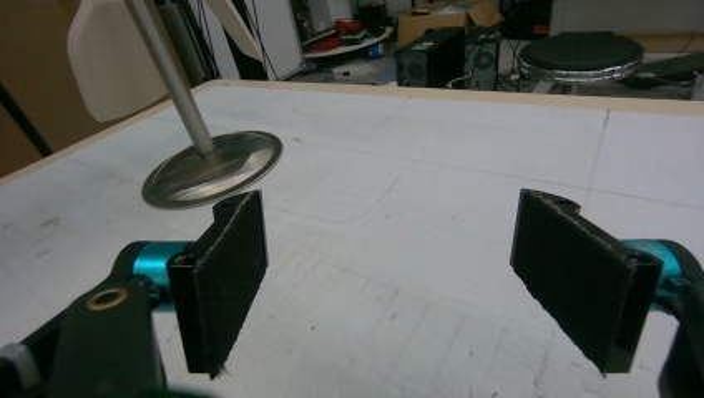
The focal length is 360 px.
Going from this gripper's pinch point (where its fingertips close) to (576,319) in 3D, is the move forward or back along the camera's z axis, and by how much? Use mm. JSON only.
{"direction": "back", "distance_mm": 34}

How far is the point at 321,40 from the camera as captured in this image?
9.411ft

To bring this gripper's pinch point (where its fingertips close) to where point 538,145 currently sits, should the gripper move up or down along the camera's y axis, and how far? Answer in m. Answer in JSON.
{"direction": "up", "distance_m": 0.052}

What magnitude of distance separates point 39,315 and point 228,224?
0.262 metres

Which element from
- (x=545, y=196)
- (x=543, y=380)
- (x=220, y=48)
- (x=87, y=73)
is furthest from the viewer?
(x=220, y=48)

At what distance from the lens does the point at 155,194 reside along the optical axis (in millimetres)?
346

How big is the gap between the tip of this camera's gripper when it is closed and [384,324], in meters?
0.102

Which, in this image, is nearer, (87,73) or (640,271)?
(640,271)

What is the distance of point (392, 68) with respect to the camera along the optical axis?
2553 mm

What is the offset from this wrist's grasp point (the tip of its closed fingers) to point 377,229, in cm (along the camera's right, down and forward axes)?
(0.9, 1.5, 14.2)

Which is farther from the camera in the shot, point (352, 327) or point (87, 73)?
point (87, 73)

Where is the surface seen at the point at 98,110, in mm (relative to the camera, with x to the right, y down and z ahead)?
(-226, -79, 320)

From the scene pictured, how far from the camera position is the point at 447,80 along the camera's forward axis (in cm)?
171.8

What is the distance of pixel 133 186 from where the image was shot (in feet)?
1.243

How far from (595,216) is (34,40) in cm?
200.8

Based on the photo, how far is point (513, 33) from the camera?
8.346 ft

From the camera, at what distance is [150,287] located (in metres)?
0.070

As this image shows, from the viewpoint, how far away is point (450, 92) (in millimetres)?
422

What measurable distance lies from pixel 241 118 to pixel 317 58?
2.636 m

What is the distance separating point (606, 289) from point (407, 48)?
1714 mm

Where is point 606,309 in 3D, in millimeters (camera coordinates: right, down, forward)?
(49, 22, 70)

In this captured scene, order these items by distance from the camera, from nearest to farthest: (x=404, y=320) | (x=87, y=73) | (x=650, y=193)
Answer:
1. (x=404, y=320)
2. (x=650, y=193)
3. (x=87, y=73)

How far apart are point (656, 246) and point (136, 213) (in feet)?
1.215

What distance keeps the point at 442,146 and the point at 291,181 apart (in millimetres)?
141

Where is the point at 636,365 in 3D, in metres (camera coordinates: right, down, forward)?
(0.123, 0.072, 0.155)

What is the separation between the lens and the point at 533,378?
0.517 ft

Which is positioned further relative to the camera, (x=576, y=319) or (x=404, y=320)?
(x=404, y=320)
